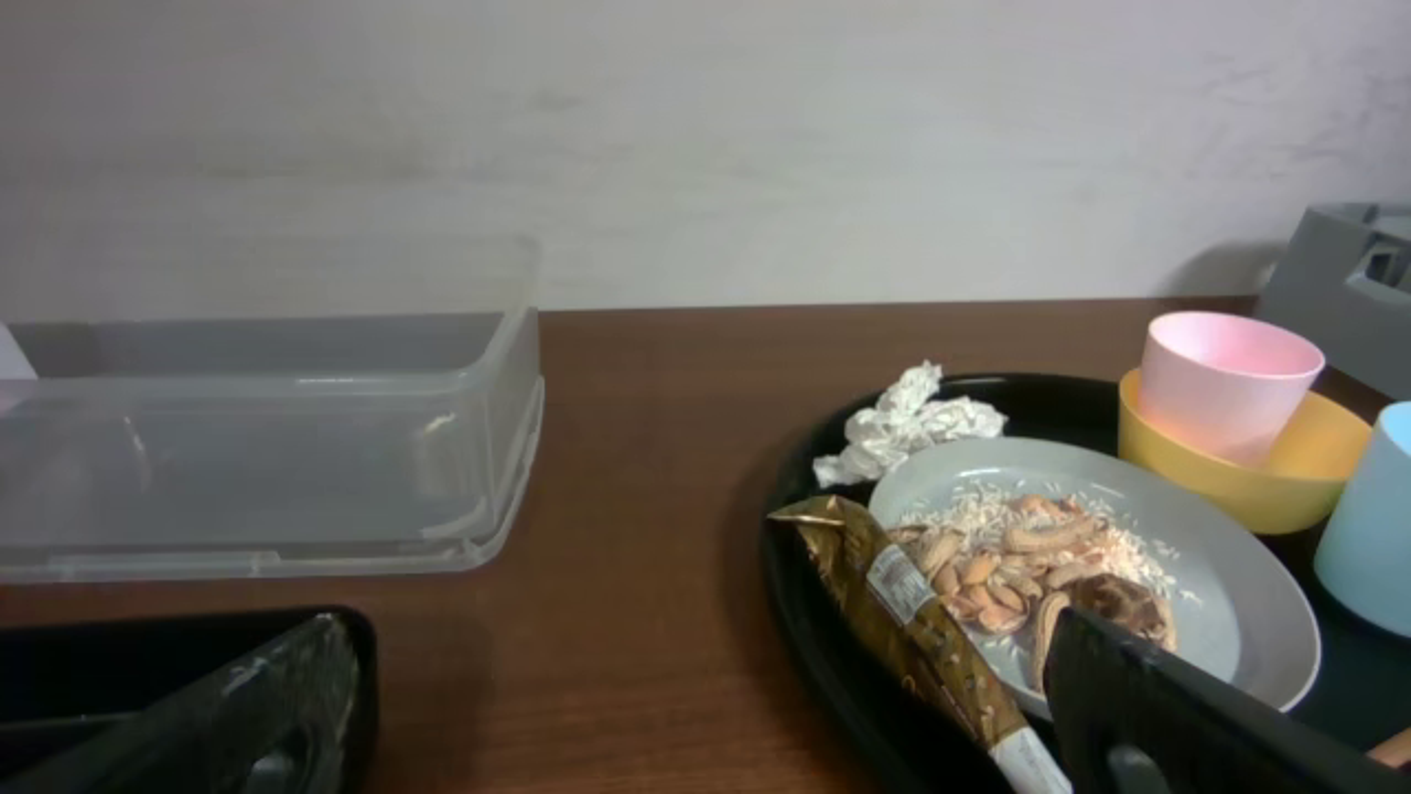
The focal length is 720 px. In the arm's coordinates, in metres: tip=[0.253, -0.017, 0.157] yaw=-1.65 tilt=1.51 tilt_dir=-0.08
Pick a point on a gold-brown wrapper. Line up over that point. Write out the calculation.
Gold-brown wrapper: pixel (918, 642)
Where the gripper would land: below the image
Offset right in the image: about 0.086 m
Offset up in the image: about 0.128 m
Image right, in the arm's axes = (cos(yaw), sin(yaw)) = (cos(-1.65), sin(-1.65)) = (-0.079, -0.997)
Image up, in the arm's axes = (-sin(yaw), cos(yaw)) = (0.997, -0.079)
Move = offset right * image right + offset up * image up = 0.086 * (-0.079, -0.997) + 0.128 * (0.997, -0.079) = (0.121, -0.096) m
Target = tip + move = (0.253, -0.017) + (0.121, -0.096) = (0.374, -0.113) m
Distance to move = sqrt(0.121^2 + (-0.096)^2) = 0.154 m
Lined up before the move (within 0.02 m)? 0.154 >= 0.02, so no
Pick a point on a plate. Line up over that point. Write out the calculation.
Plate: pixel (1246, 627)
Where the gripper would land: below the image
Offset right in the image: about 0.242 m
Offset up in the image: about 0.157 m
Image right, in the arm's axes = (cos(yaw), sin(yaw)) = (cos(-1.65), sin(-1.65)) = (-0.079, -0.997)
Image up, in the arm's axes = (-sin(yaw), cos(yaw)) = (0.997, -0.079)
Move = offset right * image right + offset up * image up = 0.242 * (-0.079, -0.997) + 0.157 * (0.997, -0.079) = (0.137, -0.254) m
Target = tip + move = (0.253, -0.017) + (0.137, -0.254) = (0.390, -0.271) m
Distance to move = sqrt(0.137^2 + (-0.254)^2) = 0.289 m
Lined up before the move (within 0.02 m)? 0.289 >= 0.02, so no
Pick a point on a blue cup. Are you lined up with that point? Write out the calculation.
Blue cup: pixel (1363, 550)
Where the gripper would land: below the image
Offset right in the image: about 0.291 m
Offset up in the image: about 0.173 m
Image right, in the arm's axes = (cos(yaw), sin(yaw)) = (cos(-1.65), sin(-1.65)) = (-0.079, -0.997)
Image up, in the arm's axes = (-sin(yaw), cos(yaw)) = (0.997, -0.079)
Move = offset right * image right + offset up * image up = 0.291 * (-0.079, -0.997) + 0.173 * (0.997, -0.079) = (0.149, -0.304) m
Target = tip + move = (0.253, -0.017) + (0.149, -0.304) = (0.402, -0.321) m
Distance to move = sqrt(0.149^2 + (-0.304)^2) = 0.339 m
Lined up (within 0.02 m)? 0.339 >= 0.02, so no
